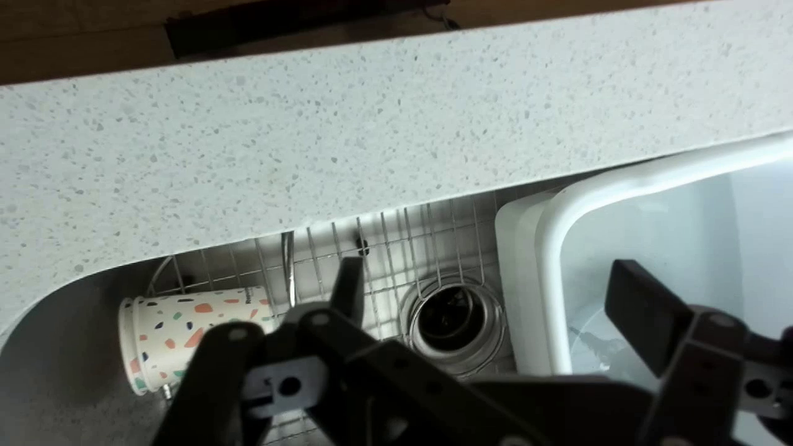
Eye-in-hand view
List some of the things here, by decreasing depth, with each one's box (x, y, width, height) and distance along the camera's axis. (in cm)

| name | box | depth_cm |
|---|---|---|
| metal sink drain | [400, 271, 106, 107] | 58.6 |
| white plastic tub | [496, 134, 297, 254] | 57.0 |
| metal utensil | [281, 231, 16, 77] | 46.6 |
| terrazzo patterned cup | [133, 287, 141, 104] | 38.6 |
| terrazzo patterned cup | [118, 298, 29, 97] | 37.0 |
| gray sink | [0, 178, 573, 267] | 33.0 |

